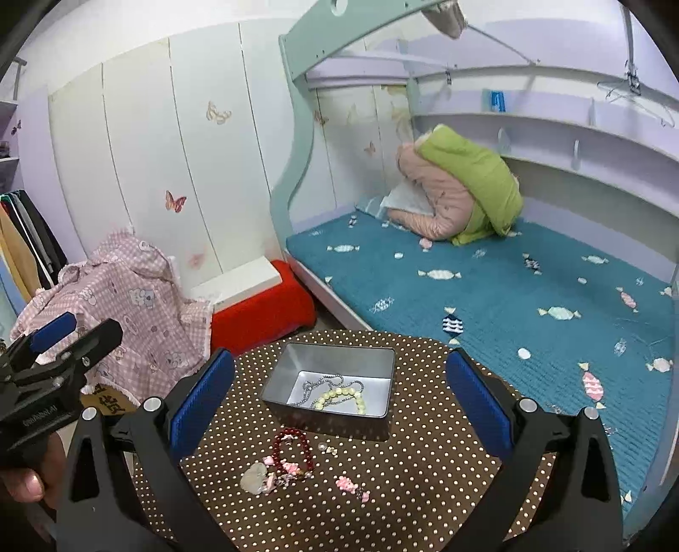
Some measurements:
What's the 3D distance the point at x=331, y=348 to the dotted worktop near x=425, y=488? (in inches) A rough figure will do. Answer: 8 in
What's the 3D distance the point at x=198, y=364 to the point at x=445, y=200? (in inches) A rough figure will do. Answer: 53 in
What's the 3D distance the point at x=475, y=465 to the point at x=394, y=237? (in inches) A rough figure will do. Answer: 47 in
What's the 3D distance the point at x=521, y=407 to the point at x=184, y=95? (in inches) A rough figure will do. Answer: 61 in
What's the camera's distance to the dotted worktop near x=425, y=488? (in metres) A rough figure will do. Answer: 0.20 m
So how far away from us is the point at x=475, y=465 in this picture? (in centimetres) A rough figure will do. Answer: 20 cm
